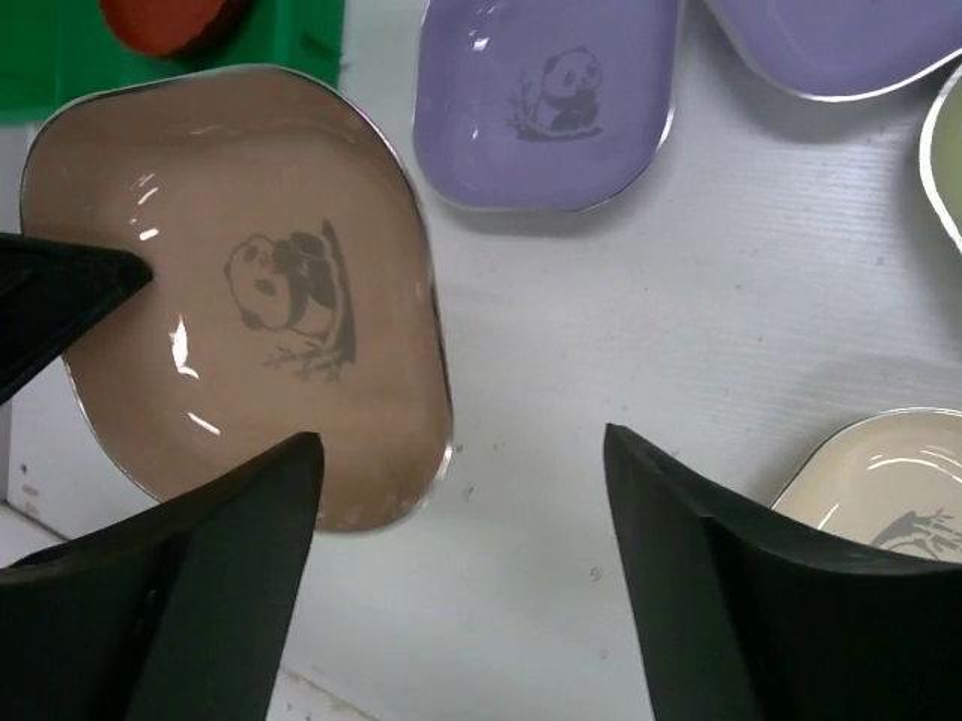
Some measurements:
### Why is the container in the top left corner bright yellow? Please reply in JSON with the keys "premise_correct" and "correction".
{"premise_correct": false, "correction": "The container in the top left corner is green, not yellow."}

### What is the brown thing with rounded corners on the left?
It is a shallow brown dish with a grey panda picture printed on it.

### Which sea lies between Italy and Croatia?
The Adriatic Sea lies between Italy and Croatia.

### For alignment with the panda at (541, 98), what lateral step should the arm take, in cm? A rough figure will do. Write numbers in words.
Right four centimetres

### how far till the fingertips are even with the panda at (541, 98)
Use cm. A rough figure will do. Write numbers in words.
Twenty-five centimetres

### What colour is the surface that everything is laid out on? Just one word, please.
White

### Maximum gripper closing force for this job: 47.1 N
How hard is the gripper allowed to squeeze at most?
The gripper may squeeze with a force of at most 47.1 N.

